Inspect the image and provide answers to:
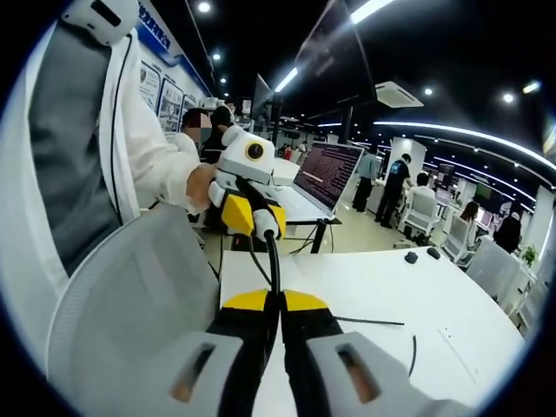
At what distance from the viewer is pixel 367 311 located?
0.391 metres

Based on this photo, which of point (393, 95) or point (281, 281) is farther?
point (393, 95)

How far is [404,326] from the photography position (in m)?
0.328

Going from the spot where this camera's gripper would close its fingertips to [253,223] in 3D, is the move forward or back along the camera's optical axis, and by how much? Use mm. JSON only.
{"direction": "forward", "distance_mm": 32}

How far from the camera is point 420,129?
4041 millimetres

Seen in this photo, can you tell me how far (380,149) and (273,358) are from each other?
6.439 metres

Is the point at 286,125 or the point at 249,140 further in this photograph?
the point at 286,125

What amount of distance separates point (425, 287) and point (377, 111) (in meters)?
5.112

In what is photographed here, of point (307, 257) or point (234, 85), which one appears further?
point (234, 85)

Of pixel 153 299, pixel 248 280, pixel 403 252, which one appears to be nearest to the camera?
pixel 153 299

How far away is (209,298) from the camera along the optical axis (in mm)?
350

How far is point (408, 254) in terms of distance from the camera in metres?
0.674

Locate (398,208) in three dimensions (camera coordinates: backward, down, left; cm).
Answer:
(-320.3, -4.6, -245.9)

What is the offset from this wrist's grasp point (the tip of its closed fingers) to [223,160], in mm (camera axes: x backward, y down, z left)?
(-114, -131, 80)

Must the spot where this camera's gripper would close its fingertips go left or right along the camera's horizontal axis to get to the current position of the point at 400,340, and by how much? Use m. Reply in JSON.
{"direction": "right", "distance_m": 0.293}

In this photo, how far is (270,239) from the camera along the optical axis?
140 mm

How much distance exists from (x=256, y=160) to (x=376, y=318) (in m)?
0.466

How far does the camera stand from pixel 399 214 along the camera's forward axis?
3.166 metres

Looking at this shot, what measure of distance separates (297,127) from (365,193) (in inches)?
99.14

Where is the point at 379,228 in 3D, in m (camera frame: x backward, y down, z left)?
(-3.146, 0.342, -1.931)

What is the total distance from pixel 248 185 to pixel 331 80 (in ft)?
1.613

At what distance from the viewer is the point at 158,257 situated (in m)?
0.239

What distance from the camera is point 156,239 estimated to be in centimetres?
24.7

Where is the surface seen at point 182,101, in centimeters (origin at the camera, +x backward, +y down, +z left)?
(-219.1, -169.6, 150.4)

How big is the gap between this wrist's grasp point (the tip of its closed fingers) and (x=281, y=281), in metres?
0.374

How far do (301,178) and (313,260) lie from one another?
364 millimetres

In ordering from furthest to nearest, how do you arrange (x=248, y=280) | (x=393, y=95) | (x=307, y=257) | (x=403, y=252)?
1. (x=393, y=95)
2. (x=403, y=252)
3. (x=307, y=257)
4. (x=248, y=280)
